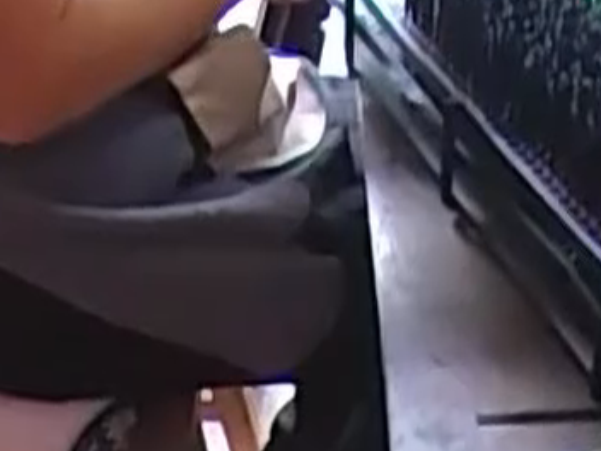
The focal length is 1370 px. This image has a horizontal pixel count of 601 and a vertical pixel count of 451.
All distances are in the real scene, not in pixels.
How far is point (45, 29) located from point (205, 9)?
12.6 centimetres

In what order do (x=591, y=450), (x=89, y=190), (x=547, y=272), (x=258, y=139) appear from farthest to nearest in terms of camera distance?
(x=258, y=139) → (x=89, y=190) → (x=547, y=272) → (x=591, y=450)

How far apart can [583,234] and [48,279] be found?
0.396 meters

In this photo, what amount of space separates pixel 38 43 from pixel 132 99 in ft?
0.284

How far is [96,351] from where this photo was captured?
1.011 m

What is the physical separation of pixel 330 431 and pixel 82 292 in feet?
1.231

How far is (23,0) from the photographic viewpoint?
85.1 centimetres

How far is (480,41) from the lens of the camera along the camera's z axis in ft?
2.926

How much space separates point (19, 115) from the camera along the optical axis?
0.950 metres

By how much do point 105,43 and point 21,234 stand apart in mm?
162

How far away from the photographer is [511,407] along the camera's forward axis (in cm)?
73.0

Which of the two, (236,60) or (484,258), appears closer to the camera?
(484,258)

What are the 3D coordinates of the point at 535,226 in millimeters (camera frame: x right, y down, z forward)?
(139, 1, 803)

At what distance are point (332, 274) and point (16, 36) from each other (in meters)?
0.274

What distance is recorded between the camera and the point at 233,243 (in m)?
0.974

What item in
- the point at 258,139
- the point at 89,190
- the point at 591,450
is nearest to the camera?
the point at 591,450

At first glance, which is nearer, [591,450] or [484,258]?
[591,450]

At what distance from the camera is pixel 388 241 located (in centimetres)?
87.2

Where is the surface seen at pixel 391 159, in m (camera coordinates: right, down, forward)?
(0.068, -0.049, 1.014)

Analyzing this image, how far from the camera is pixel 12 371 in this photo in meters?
1.057

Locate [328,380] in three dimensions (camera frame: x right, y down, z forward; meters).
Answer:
(0.026, 0.139, 1.240)

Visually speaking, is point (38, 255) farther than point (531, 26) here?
Yes

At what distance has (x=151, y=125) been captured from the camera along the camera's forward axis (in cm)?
97.7
